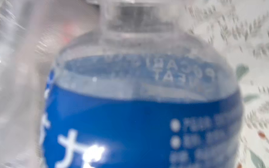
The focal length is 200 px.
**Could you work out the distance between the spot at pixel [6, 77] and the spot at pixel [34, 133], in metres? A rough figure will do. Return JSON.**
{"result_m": 0.08}

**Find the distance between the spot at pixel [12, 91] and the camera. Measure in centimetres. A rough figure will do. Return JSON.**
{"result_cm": 17}

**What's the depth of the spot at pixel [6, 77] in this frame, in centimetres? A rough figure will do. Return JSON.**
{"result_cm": 17}

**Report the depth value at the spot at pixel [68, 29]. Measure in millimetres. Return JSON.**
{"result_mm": 222}

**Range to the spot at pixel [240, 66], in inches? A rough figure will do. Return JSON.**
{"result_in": 12}

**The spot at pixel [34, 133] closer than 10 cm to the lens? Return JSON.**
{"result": false}

